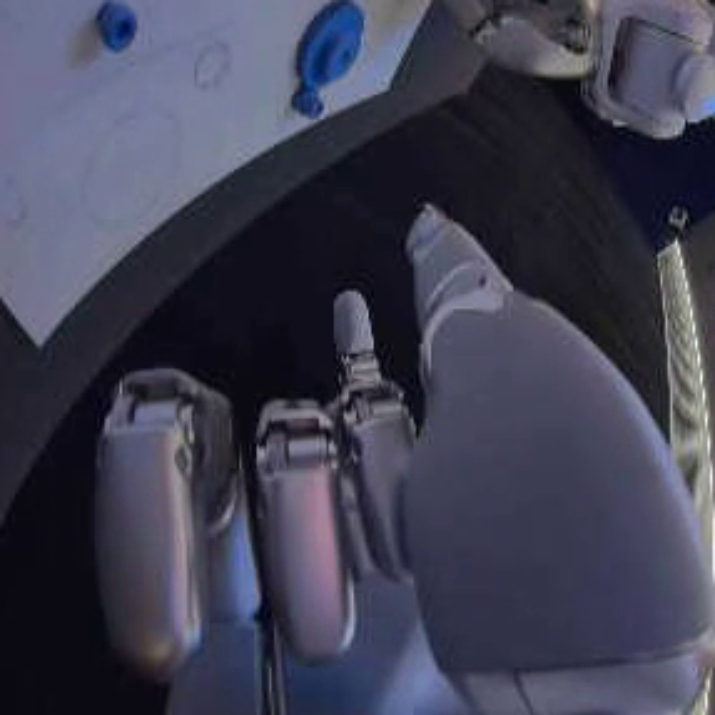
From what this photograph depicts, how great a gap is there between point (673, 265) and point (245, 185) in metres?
3.002

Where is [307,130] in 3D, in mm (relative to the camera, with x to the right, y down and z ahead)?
(-58, -182, 317)

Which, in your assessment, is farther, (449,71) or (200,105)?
(449,71)

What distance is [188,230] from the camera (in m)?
0.262

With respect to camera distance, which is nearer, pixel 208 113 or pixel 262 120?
pixel 208 113

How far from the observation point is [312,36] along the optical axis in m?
0.192

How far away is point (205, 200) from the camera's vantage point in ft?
0.846

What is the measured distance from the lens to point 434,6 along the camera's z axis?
286 mm

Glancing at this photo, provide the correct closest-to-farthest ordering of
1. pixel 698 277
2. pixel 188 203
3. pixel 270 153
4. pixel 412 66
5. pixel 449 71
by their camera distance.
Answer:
pixel 188 203
pixel 270 153
pixel 412 66
pixel 449 71
pixel 698 277

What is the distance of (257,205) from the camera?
1.102ft

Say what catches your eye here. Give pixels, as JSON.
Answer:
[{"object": "board", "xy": [133, 98]}]

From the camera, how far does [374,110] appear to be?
1.317 feet

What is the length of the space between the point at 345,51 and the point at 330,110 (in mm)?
91

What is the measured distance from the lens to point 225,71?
17.0 centimetres

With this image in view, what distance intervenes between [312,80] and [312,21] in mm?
38

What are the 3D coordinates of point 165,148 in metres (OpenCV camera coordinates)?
(-0.118, -0.096, 0.174)

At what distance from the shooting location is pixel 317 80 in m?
0.225

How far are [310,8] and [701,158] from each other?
10.195ft
